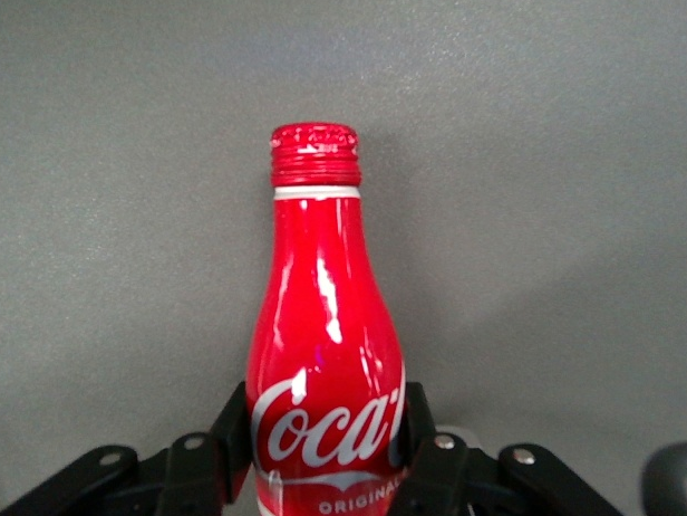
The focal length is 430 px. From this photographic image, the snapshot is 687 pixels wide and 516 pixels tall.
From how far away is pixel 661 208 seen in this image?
16.3 cm

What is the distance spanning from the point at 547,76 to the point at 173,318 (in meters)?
0.169

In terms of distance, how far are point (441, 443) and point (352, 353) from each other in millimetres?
32

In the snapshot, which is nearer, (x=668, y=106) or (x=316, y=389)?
(x=316, y=389)

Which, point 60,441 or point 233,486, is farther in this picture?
point 60,441

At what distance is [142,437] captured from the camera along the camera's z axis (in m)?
0.170

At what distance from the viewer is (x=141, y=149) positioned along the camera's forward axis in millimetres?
159

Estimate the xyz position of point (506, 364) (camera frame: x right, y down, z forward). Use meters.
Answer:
(0.065, 0.042, 0.168)

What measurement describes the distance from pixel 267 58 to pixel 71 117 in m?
0.075

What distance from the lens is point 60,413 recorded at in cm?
16.8

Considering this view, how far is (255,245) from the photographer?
0.163m

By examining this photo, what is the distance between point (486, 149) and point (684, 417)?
5.38 inches

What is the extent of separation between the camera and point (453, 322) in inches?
6.56

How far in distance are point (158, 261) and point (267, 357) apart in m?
0.068

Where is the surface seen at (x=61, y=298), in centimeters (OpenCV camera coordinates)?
(-10.7, 1.5, 16.4)

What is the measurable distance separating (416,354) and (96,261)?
12.7cm

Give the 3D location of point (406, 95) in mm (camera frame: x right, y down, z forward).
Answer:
(23, -60, 158)

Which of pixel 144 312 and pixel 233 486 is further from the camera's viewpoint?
pixel 144 312

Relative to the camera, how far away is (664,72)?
15.9 cm

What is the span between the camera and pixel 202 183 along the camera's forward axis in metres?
0.161

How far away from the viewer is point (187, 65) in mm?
157
